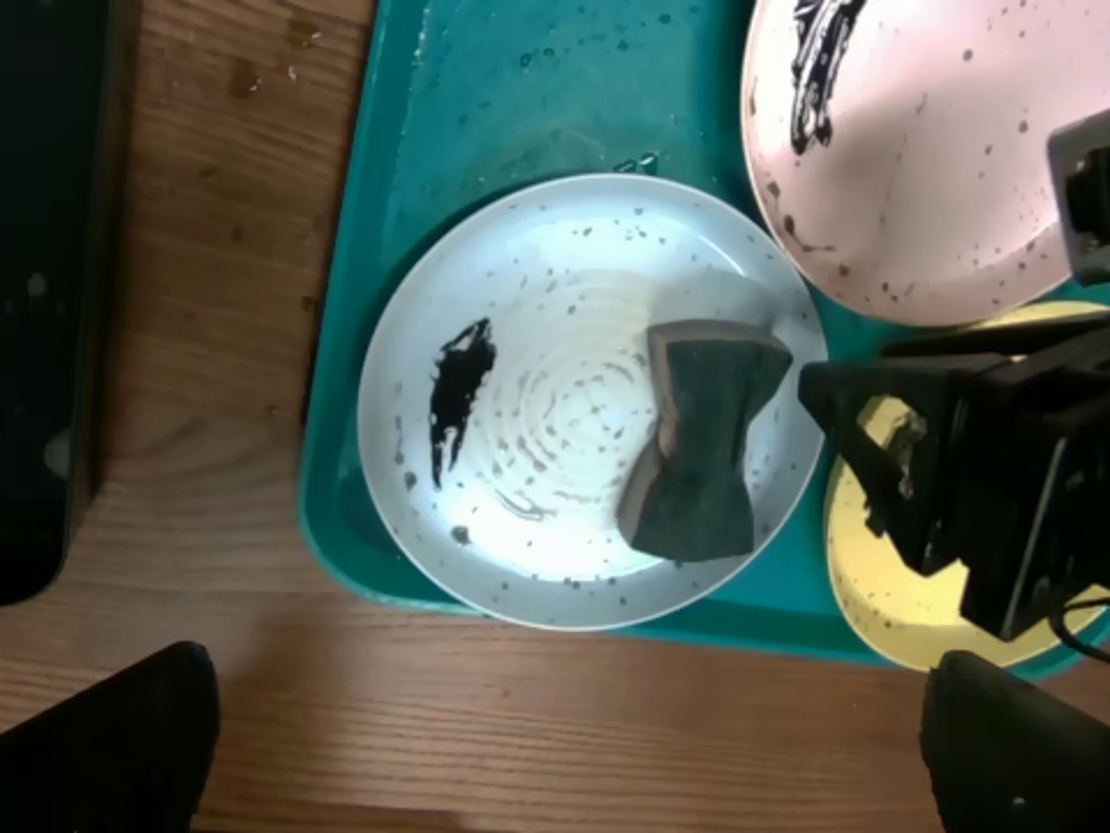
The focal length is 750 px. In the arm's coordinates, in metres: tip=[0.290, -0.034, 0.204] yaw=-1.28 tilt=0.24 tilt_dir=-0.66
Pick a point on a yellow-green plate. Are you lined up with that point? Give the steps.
Yellow-green plate: at (872, 568)
Spot straight below the gripper: (465, 340)
Error right in the image ≈ 0.191 m
Error up in the image ≈ -0.119 m
Image right, in the arm's axes = (cos(yaw), sin(yaw)) = (cos(-1.28), sin(-1.28)) = (0.287, -0.958)
Image up, in the arm's axes = (-sin(yaw), cos(yaw)) = (0.958, 0.287)
Move = error right × image right + error up × image up = 0.191 × (0.287, -0.958) + (-0.119) × (0.958, 0.287) = (-0.059, -0.217) m
Goal = tip + move = (0.290, -0.034) + (-0.059, -0.217) = (0.231, -0.251) m
Distance to move = √((-0.059)² + (-0.217)²) = 0.225 m
Lined up (within 0.02 m)? 0.225 ≥ 0.02, so no
